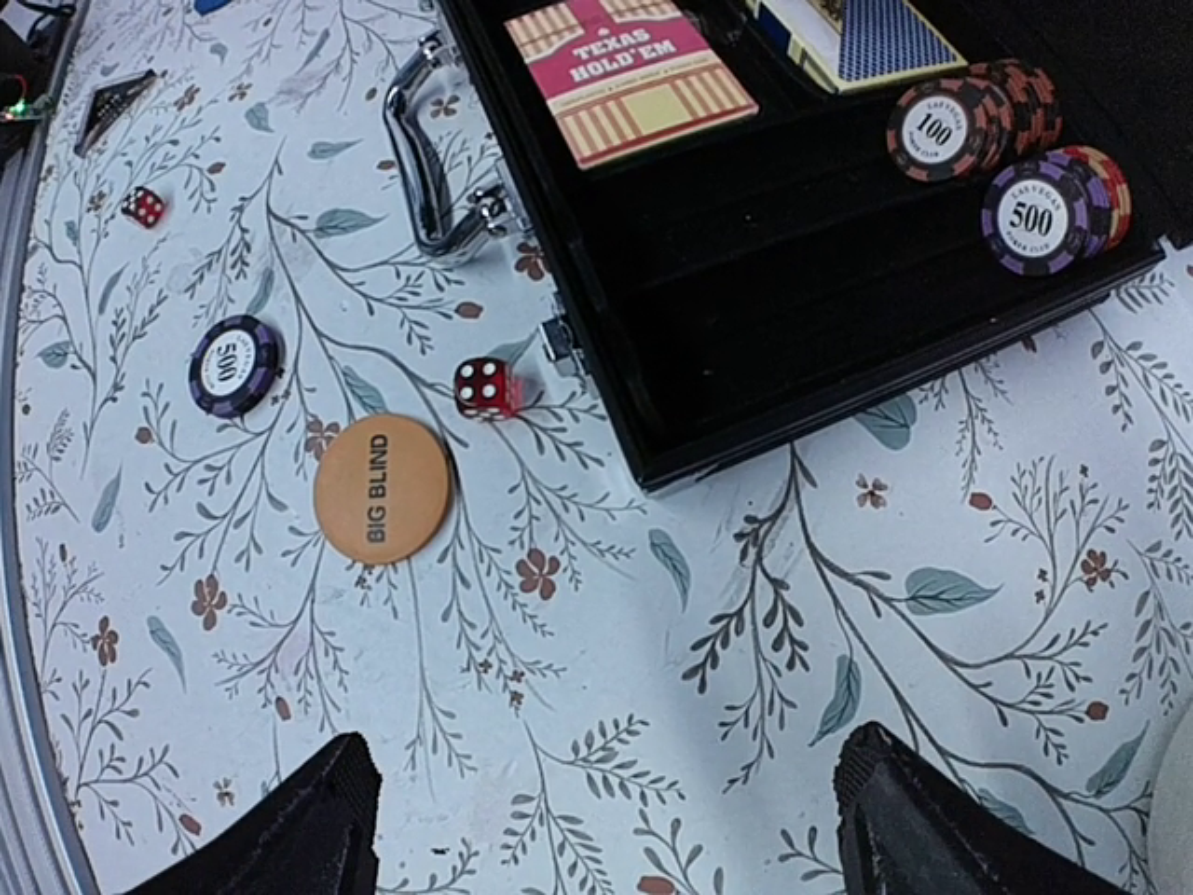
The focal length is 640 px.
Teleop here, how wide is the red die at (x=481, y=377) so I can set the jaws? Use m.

0.017 m

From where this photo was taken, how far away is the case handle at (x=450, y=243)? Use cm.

19.8 cm

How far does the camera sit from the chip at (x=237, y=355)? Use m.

0.209 m

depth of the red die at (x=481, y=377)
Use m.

0.186 m

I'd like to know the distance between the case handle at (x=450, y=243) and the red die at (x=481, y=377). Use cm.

5.0 cm

